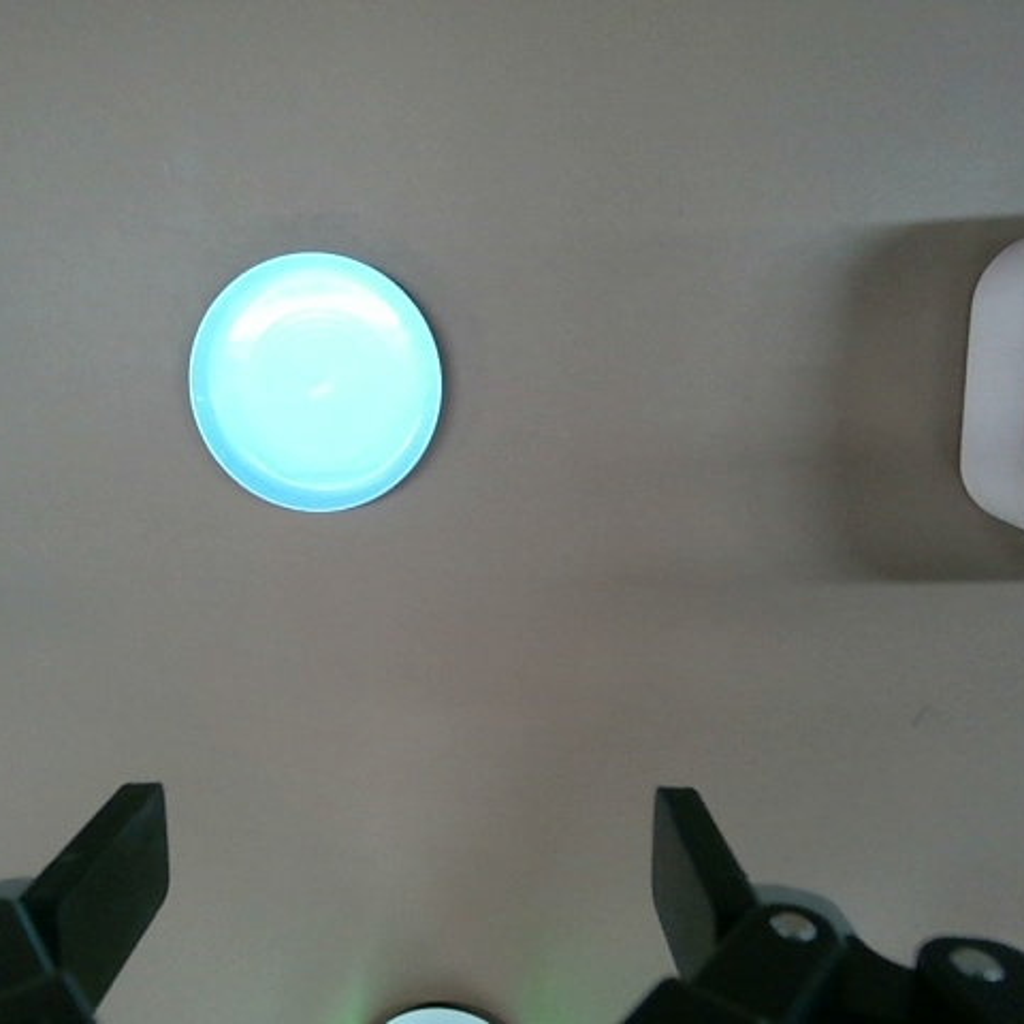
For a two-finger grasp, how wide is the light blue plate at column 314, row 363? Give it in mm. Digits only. 183
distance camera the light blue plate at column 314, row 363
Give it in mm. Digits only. 605
